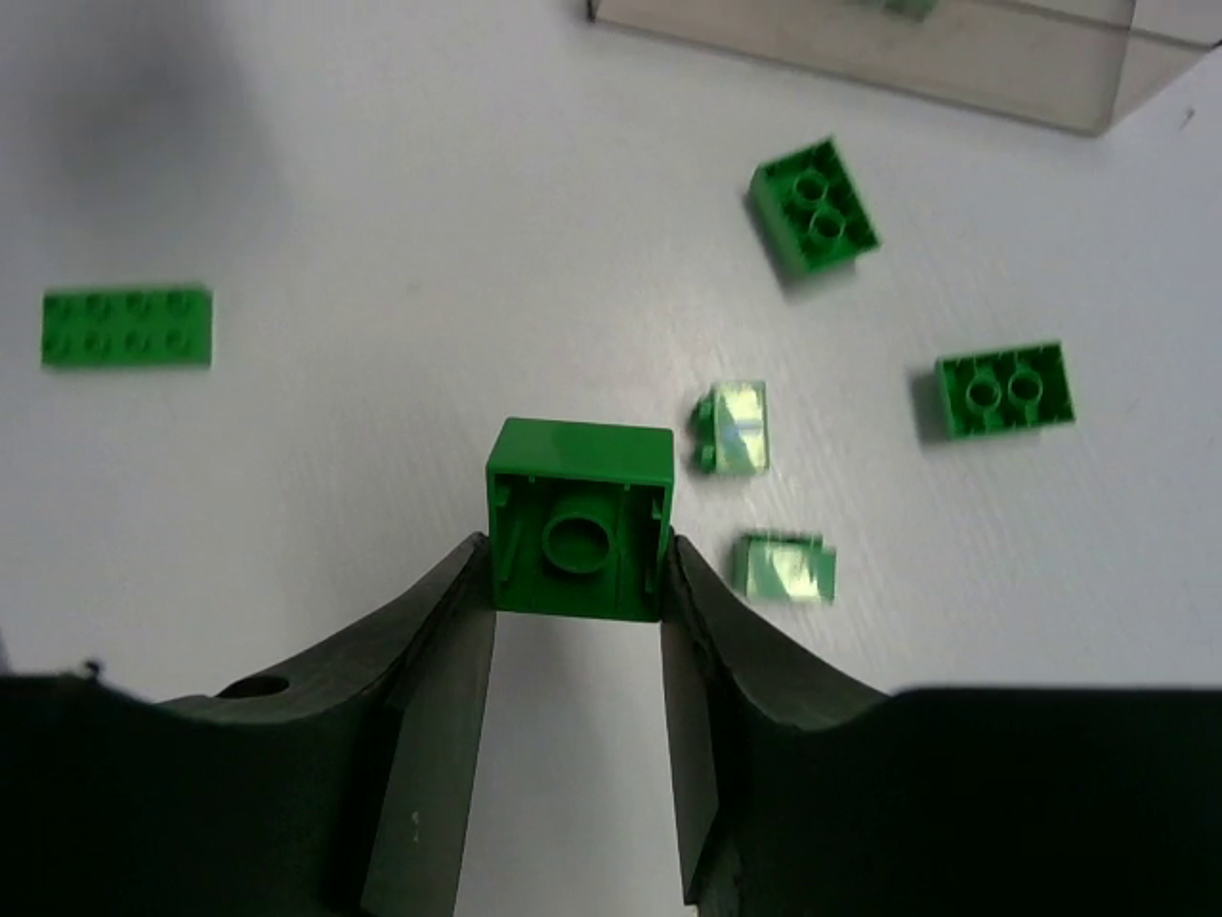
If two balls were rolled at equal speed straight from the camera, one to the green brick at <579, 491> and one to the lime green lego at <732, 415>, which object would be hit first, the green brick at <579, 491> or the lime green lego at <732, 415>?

the green brick

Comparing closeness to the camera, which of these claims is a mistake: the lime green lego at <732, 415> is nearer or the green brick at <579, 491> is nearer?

the lime green lego is nearer

